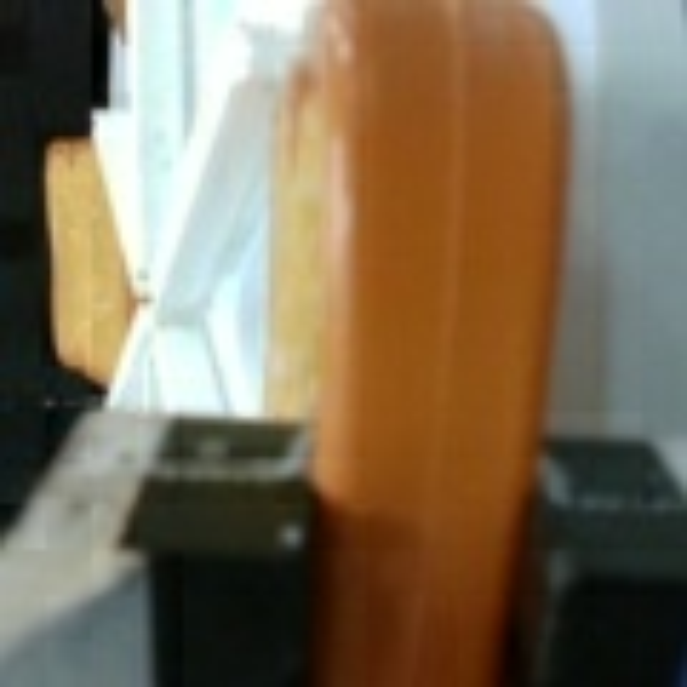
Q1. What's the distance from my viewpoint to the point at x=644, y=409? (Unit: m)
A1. 0.074 m

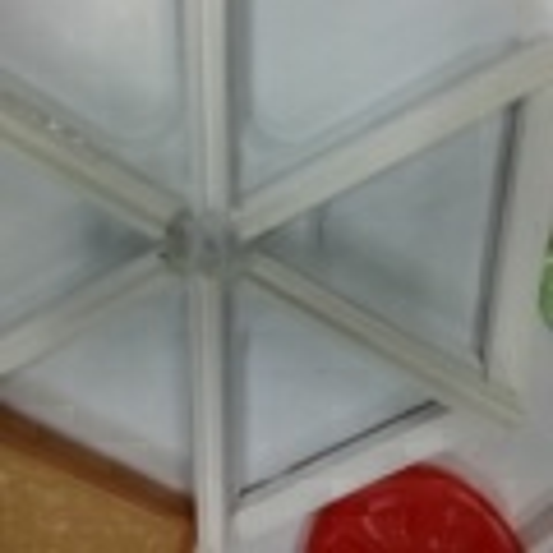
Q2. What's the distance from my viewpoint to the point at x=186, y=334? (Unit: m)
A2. 0.192 m

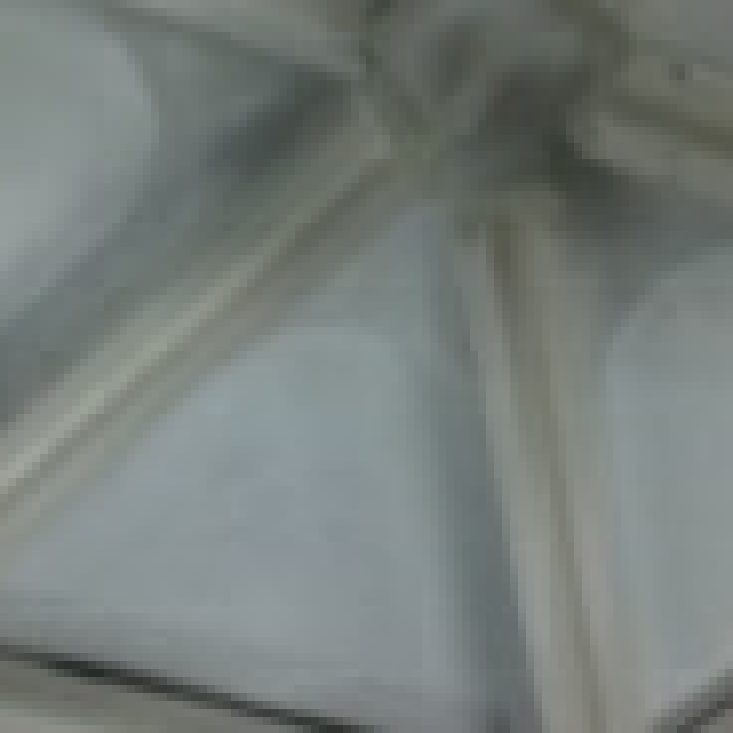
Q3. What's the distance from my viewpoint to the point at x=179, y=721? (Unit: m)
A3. 0.128 m

